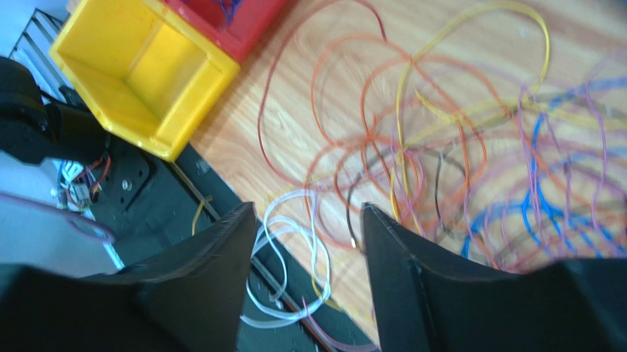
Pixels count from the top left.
Okay so which is closer to the fingers, the red bin at (233, 34) or the yellow bin at (149, 72)? Tell me briefly.
The red bin is nearest.
